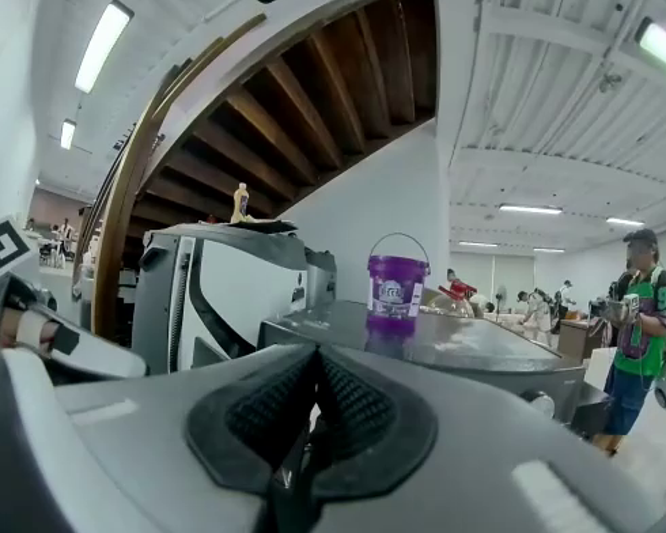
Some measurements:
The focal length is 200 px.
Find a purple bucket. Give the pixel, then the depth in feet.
(398, 286), 1.6 feet
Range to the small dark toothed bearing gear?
Not in frame
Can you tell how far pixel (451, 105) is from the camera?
4.1 feet
